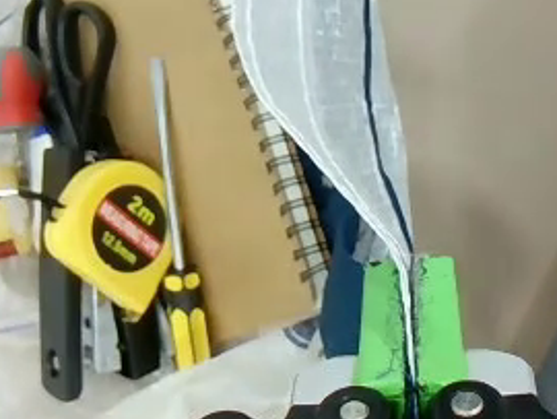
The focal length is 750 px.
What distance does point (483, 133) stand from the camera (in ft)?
1.21

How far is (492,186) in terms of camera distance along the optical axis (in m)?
0.37

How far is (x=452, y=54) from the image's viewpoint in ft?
1.22

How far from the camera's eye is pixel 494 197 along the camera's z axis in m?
0.36

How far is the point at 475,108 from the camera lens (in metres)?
0.37
